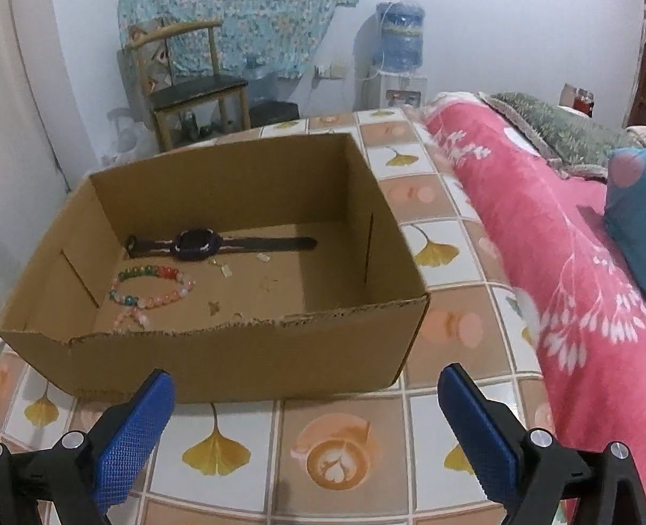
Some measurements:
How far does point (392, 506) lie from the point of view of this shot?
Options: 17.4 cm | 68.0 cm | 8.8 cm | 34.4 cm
17.4 cm
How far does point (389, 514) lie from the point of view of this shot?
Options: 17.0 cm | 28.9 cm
17.0 cm
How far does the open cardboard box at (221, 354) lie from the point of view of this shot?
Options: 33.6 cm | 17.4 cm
17.4 cm
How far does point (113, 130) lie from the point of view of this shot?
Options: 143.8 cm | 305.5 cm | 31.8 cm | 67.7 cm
143.8 cm
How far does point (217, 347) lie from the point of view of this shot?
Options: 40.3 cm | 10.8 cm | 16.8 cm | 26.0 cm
16.8 cm
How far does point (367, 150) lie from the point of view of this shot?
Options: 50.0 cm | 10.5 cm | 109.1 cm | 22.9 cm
50.0 cm
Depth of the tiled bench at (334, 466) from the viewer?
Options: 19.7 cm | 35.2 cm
19.7 cm
